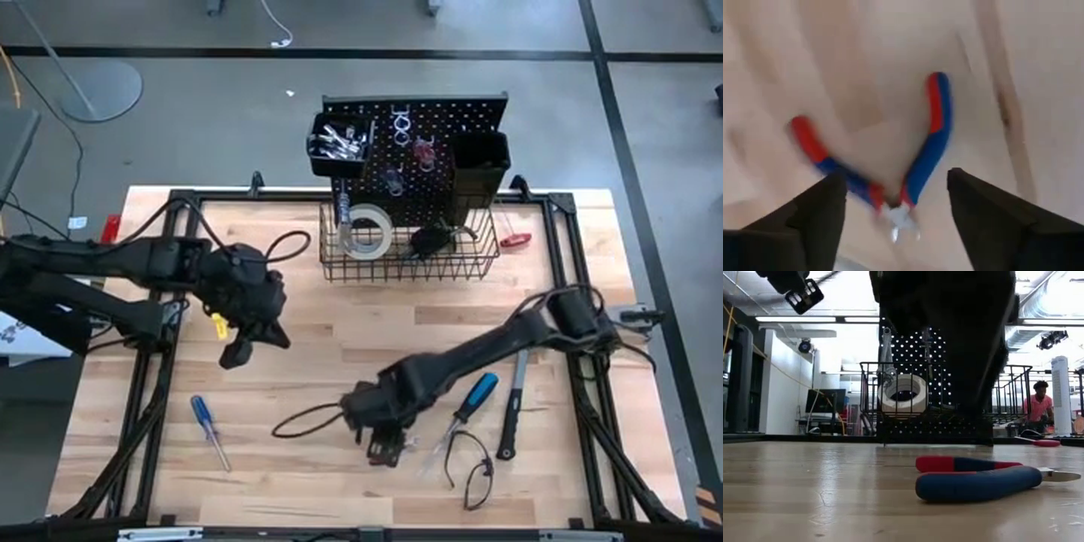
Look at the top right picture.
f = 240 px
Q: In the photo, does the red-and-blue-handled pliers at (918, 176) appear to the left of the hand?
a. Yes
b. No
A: b.
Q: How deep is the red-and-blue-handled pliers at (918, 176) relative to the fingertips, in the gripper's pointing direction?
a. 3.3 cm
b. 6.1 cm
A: a.
